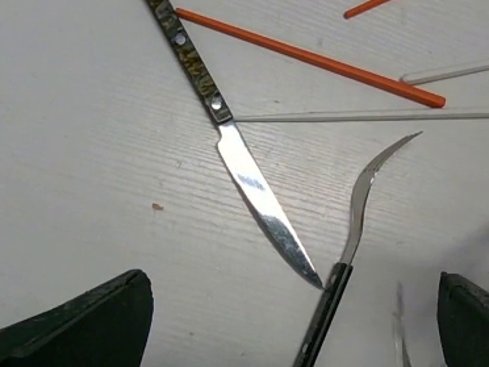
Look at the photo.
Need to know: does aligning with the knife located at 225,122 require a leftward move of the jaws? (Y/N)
Y.

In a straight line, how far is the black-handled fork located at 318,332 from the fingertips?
17.7 cm from the fingertips.

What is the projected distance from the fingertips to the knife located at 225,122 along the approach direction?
Still 17.3 cm.

